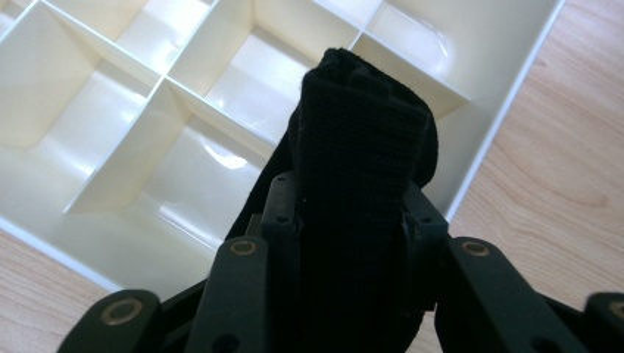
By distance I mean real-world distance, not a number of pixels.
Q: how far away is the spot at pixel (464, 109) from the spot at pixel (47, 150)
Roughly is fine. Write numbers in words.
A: two hundred seven millimetres
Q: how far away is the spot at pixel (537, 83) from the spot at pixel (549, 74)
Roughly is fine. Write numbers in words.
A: eleven millimetres
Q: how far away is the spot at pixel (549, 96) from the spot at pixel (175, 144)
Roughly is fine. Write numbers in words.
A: two hundred twenty-eight millimetres
